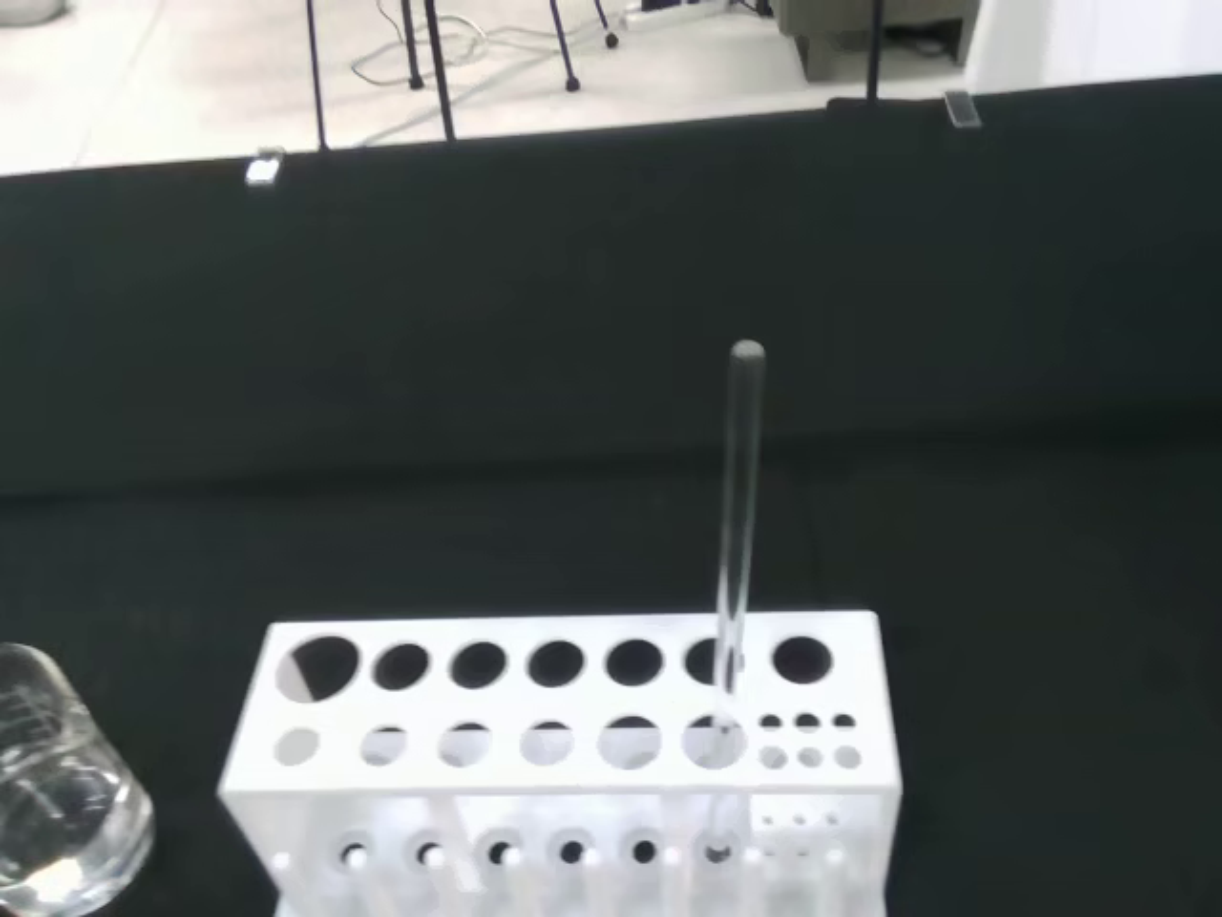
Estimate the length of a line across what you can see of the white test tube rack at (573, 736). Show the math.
Actual size ~ 22.7 cm
Opposite edges: (226, 763), (898, 763)
Size in pixels = 898 - 226 = 672 px
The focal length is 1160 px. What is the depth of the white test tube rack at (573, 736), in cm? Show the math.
Depth = focal length * actual size / size in pixels = 1160 * 22.7 / 672 = 39.2 cm
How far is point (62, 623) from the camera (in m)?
0.569
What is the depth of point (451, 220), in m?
0.785
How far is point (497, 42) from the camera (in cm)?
258.7
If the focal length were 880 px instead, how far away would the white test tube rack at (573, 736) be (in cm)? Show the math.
Depth = focal length * actual size / size in pixels = 880 * 22.7 / 672 = 29.7 cm
